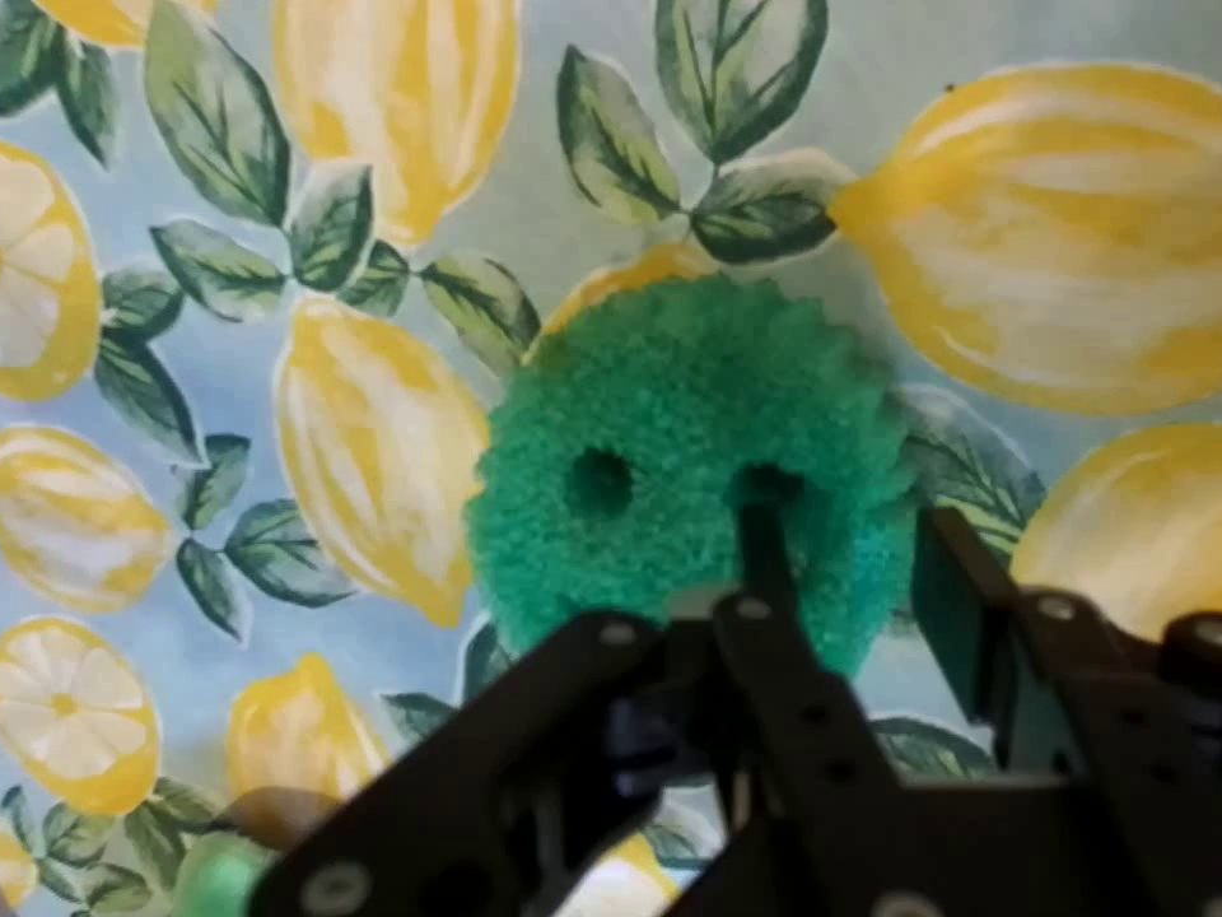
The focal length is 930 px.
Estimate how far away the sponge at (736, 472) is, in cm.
19.5
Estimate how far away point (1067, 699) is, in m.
0.099
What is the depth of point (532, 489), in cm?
19.6
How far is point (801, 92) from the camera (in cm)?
19.6
